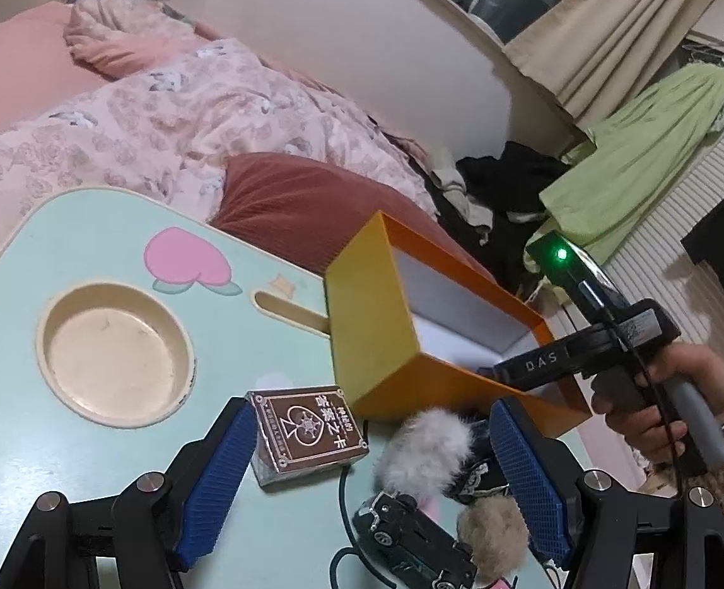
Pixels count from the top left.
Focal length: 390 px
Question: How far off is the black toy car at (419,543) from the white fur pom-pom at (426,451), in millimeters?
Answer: 47

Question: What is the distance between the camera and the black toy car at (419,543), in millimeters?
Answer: 153

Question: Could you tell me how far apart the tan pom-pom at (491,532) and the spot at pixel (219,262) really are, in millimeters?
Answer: 233

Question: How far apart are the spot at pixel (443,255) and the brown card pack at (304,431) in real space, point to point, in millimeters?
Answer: 188

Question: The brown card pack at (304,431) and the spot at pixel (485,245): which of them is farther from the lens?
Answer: spot at pixel (485,245)

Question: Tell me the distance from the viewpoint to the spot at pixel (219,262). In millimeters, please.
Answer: 239

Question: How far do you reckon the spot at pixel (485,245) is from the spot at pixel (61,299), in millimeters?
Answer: 1269

